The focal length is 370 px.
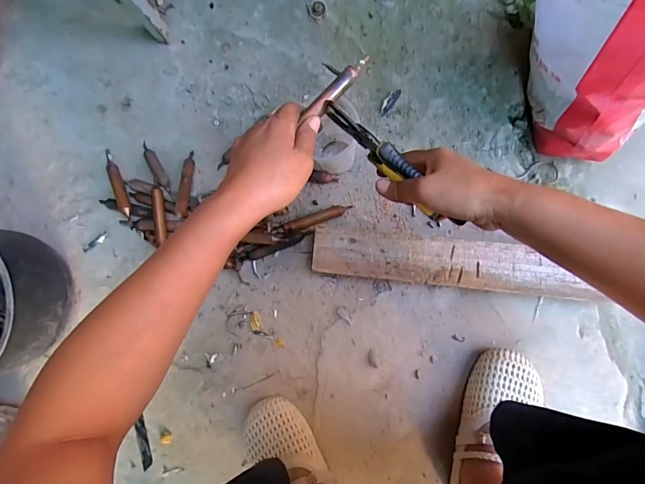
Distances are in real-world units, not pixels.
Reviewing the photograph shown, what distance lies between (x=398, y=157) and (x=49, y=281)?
51.9cm

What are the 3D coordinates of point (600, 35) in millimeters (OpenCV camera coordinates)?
(292, -217, 391)

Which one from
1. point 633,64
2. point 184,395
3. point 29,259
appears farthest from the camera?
point 184,395

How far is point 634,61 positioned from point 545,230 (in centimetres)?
27.2

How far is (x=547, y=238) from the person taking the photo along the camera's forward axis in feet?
0.95

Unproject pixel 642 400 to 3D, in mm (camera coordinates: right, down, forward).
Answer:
(505, 251, 588)

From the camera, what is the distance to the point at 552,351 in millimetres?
571

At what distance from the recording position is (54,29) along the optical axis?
64.9 cm

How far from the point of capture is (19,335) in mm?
495

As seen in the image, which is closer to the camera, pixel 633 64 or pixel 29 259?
pixel 633 64

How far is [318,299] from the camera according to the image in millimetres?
600

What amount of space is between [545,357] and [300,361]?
37.7 cm

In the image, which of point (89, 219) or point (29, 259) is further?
point (89, 219)

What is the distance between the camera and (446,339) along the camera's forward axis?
57.4cm

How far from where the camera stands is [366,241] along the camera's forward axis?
0.55 metres

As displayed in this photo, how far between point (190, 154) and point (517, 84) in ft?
1.80

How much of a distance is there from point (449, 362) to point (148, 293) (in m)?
0.46

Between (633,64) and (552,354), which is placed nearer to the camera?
(633,64)

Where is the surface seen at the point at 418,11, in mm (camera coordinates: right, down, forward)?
(159, -384, 619)

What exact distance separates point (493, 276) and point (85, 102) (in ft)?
2.35

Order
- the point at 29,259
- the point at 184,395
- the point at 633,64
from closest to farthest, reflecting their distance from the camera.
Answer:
the point at 633,64 < the point at 29,259 < the point at 184,395

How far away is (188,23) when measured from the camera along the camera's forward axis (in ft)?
2.09

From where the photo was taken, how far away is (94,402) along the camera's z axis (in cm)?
24.8
